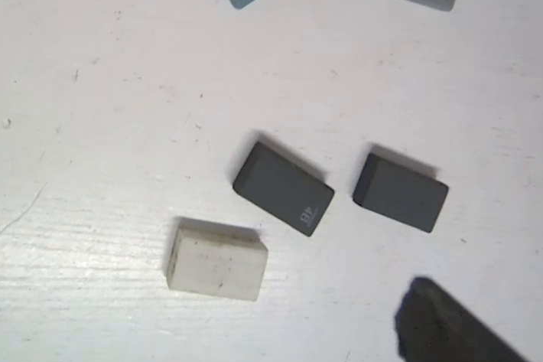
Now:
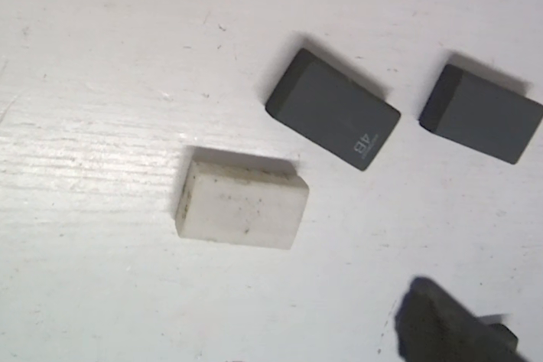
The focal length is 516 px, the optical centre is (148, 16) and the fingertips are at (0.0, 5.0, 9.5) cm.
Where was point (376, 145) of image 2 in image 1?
[317, 216]
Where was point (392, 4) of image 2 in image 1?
[323, 108]
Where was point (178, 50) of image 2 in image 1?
[167, 143]
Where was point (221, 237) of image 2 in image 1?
[201, 290]
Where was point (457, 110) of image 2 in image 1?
[379, 189]
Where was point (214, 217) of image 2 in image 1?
[195, 273]
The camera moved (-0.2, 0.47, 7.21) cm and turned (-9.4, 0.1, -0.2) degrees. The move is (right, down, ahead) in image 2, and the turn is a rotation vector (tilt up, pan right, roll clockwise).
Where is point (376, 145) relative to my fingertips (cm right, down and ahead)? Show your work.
Same point in image 1: (317, 216)
Lens distortion: small
With the camera's turn undone = (317, 216) rotated by (9.4, -0.1, 0.2) degrees = (307, 124)
Parallax in x = 307 − 376 = -69 px
Pixels from centre = 307 − 148 = 159 px
Depth = (focal length × move right − pixels from centre × move ahead) ÷ parallax = (516 × (-0.2) − 159 × 7.21) ÷ (-69) = (-103.2 − 1146.39) ÷ (-69) = -1249.59 ÷ (-69) = 18.1 cm
Right of the camera ≈ 8.0 cm
Down from the camera ≈ 4.2 cm
From the fingertips = (right, down, depth) − fingertips = (8.0, 4.2, 18.1) − (0.0, 5.0, 9.5) = (8.0, -0.8, 8.6) cm
Would closing now pinch that exact spot? no
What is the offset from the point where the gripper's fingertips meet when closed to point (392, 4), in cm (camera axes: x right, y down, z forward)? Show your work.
Same point in image 1: (323, 108)
Lens distortion: small
With the camera's turn undone = (323, 108) rotated by (9.4, -0.1, 0.2) degrees = (319, 23)
Parallax in x = 319 − 392 = -73 px
Pixels from centre = 319 − 148 = 171 px
Depth = (focal length × move right − pixels from centre × move ahead) ÷ parallax = (516 × (-0.2) − 171 × 7.21) ÷ (-73) = (-103.2 − 1232.91) ÷ (-73) = -1336.11 ÷ (-73) = 18.3 cm
Right of the camera = (x − centre x) × depth ÷ focal length = (392 − 148) × 18.3 ÷ 516 = 8.7 cm
Down from the camera = (y − centre y) × depth ÷ focal length = (4 − 16) × 18.3 ÷ 516 = -0.4 cm
From the fingertips = (right, down, depth) − fingertips = (8.7, -0.4, 18.3) − (0.0, 5.0, 9.5) = (8.7, -5.4, 8.8) cm
Would closing now pinch that exact spot? no
